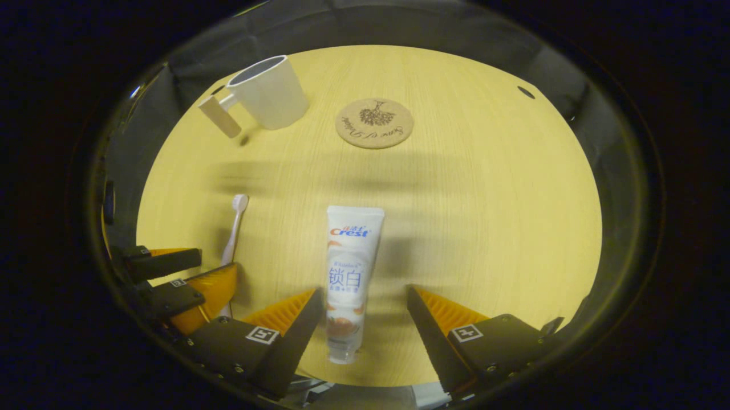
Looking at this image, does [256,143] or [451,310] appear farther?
[256,143]

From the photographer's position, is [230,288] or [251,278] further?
[251,278]

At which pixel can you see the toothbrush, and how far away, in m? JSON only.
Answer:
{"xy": [239, 203], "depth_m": 0.194}

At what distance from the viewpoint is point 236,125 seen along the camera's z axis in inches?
7.38

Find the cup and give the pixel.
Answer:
[266, 90]

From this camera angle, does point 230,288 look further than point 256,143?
No

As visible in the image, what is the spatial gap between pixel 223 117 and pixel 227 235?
179mm

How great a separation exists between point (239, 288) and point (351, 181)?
0.20 m

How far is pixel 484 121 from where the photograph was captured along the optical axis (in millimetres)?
188

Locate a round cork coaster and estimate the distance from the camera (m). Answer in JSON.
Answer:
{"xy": [373, 122], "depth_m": 0.202}

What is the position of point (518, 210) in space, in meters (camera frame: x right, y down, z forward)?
(0.187, -0.016, 0.161)

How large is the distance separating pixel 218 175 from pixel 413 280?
12.37 inches

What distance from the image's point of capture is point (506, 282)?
0.15 m

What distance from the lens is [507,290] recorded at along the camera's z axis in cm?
14.7

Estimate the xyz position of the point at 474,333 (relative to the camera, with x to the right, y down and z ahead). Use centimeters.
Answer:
(5.8, 6.3, 6.4)

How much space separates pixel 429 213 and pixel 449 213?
0.02 meters

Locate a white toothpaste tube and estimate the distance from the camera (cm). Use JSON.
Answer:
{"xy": [349, 273], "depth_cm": 14.7}

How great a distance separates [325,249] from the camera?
182mm

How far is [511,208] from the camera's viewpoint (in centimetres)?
16.4

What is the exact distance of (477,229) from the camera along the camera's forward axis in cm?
16.6

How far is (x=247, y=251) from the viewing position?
0.19m
